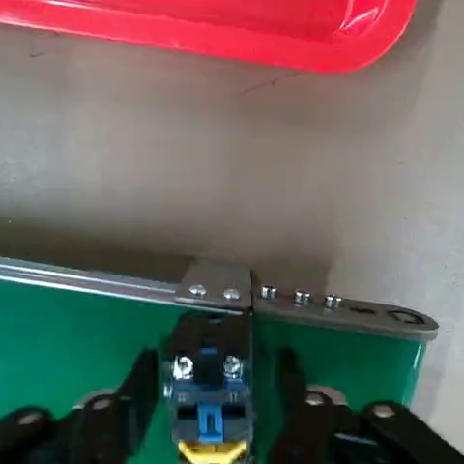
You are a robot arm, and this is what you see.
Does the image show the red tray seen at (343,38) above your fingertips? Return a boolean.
true
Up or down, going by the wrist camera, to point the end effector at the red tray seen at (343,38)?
up
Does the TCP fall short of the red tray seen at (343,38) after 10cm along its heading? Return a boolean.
false
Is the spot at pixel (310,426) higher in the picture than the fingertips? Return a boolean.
false
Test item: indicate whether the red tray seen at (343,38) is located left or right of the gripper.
right
